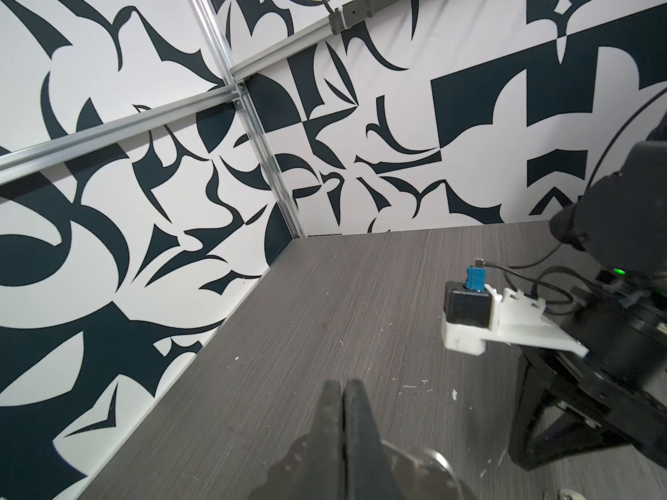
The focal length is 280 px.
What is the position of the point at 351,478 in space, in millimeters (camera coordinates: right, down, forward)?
(4, 47, 63)

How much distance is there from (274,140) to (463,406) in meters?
0.723

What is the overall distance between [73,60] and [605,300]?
0.742 m

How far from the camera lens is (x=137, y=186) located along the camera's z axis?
53.3 centimetres

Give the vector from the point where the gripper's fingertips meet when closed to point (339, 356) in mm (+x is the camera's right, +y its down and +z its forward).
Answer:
(8, 115, 366)

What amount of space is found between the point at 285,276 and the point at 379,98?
0.455 meters

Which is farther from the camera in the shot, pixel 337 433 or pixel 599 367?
pixel 599 367

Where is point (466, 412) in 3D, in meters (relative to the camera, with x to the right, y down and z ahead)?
(0.158, 0.181, 0.336)

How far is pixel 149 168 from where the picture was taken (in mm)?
551

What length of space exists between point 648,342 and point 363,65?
0.623 metres

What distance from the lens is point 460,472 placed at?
0.295 m

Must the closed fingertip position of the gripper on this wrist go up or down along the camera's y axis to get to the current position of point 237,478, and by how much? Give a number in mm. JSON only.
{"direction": "down", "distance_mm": 225}

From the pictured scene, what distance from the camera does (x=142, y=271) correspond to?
53.5 centimetres

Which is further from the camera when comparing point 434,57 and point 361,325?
point 434,57

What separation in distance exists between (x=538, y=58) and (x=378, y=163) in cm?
35.6

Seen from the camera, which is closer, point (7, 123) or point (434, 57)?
point (7, 123)

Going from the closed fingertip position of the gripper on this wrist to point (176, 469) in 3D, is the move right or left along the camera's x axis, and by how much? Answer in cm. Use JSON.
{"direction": "left", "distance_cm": 22.3}

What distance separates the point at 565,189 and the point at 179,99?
849 mm

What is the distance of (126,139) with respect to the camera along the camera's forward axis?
1.700 ft

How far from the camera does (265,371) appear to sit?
491 mm

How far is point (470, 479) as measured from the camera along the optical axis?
288 millimetres

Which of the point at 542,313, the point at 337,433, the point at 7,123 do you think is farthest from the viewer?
the point at 7,123

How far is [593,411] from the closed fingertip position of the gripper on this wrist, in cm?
18.4

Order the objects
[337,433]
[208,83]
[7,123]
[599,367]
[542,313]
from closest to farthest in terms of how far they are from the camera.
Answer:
[337,433], [599,367], [542,313], [7,123], [208,83]

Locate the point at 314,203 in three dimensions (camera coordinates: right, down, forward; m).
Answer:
(-0.055, -0.133, 0.852)

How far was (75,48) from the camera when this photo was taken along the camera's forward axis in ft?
1.497

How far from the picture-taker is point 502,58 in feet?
1.649
